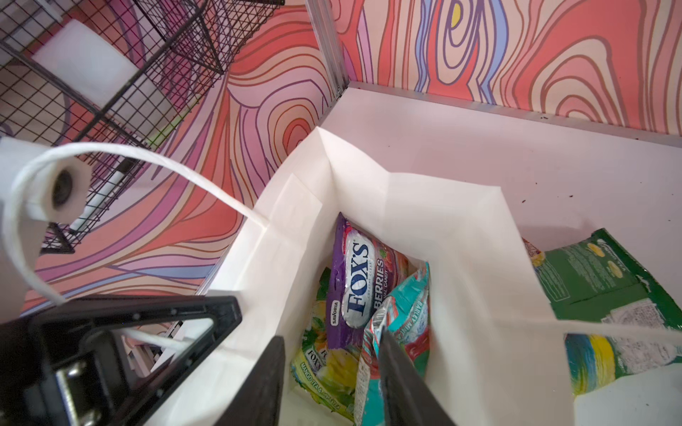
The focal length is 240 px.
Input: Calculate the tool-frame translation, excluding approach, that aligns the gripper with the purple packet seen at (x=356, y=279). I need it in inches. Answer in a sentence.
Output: In the gripper frame, pointing the fingers straight at the purple packet seen at (x=356, y=279) calls for a shift of 1.3in to the right and 3.4in down.
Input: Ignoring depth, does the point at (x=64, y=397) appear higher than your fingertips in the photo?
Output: No.
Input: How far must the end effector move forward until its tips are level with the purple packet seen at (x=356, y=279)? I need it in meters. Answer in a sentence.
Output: Only counting the approach direction, the purple packet seen at (x=356, y=279) is forward of the fingertip plane by 0.135m.
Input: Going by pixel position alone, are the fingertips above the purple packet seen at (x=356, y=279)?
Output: No.
